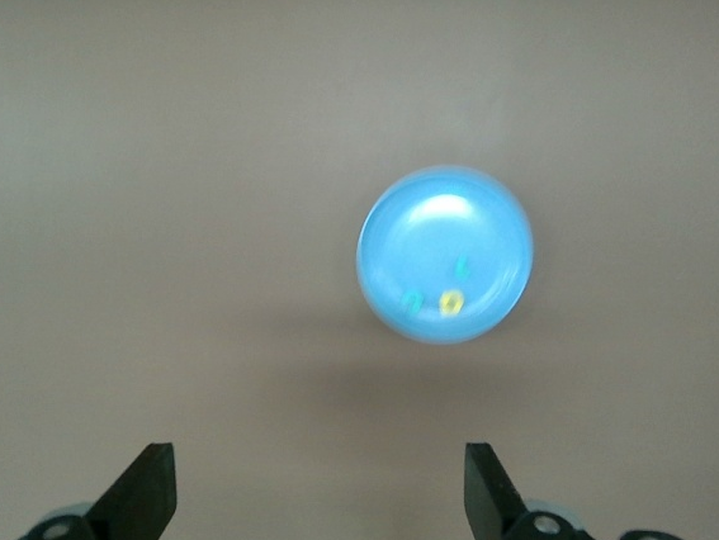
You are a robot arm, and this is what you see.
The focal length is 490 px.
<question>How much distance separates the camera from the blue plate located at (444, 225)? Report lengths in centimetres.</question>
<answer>57.5 centimetres, roughly.</answer>
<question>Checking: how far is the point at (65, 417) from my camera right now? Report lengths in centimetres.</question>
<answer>Looks like 66.4 centimetres.</answer>
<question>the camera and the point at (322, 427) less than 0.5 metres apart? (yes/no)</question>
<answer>No.</answer>
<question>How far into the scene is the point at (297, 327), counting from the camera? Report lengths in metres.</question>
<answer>Around 0.613 metres.</answer>
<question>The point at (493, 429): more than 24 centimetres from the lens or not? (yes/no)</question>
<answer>Yes.</answer>
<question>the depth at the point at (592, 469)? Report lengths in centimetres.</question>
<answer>Approximately 59.7 centimetres.</answer>
